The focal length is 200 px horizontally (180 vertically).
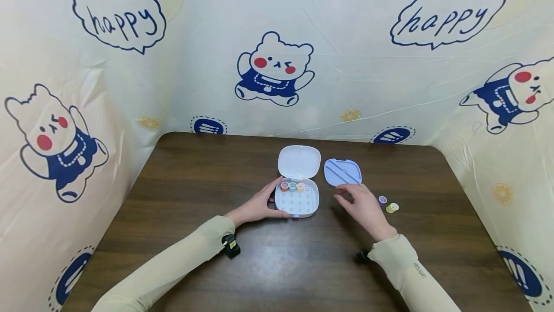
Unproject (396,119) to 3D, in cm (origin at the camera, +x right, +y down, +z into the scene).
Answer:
(34.9, -12.4, 63.3)

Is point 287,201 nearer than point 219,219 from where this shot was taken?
No

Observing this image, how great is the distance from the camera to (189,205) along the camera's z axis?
0.561 metres

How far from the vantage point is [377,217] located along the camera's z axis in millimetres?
432

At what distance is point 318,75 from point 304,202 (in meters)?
0.374

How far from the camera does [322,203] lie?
0.600 m

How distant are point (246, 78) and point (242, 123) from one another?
197 mm

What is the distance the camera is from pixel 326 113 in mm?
620

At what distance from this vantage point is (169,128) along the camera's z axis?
2.386 feet

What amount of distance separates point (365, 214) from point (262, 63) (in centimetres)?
44.7

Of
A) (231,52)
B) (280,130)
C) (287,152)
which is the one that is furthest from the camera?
(280,130)

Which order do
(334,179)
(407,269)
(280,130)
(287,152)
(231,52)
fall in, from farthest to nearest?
(280,130), (334,179), (287,152), (231,52), (407,269)

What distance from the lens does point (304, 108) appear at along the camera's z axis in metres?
0.603

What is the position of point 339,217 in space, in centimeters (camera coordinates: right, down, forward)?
(15.5, 19.3, 57.2)

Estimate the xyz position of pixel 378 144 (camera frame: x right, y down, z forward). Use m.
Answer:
(0.363, -0.047, 0.789)

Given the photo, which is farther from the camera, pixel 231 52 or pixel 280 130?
pixel 280 130

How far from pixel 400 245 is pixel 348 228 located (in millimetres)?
152

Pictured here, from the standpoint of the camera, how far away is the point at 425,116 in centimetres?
62.2

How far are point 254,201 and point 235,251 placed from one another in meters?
0.135

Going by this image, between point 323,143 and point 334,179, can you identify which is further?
point 323,143

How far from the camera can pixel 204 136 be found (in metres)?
0.743

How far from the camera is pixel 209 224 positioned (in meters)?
0.431

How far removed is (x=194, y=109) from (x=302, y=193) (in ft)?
1.464
